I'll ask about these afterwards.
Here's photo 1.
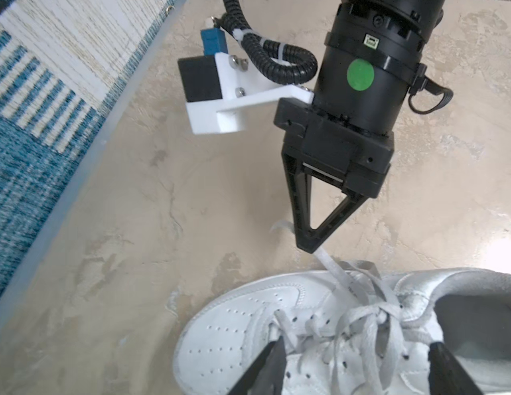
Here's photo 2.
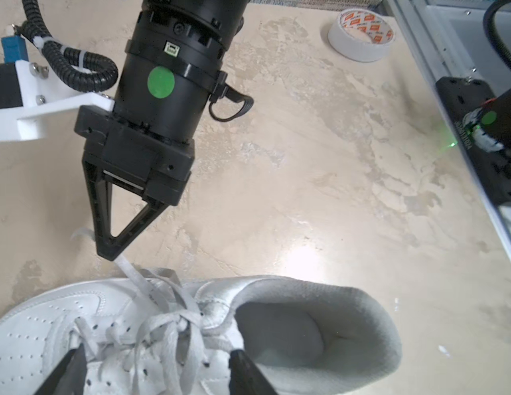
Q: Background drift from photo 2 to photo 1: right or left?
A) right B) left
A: A) right
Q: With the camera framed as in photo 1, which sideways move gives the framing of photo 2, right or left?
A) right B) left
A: A) right
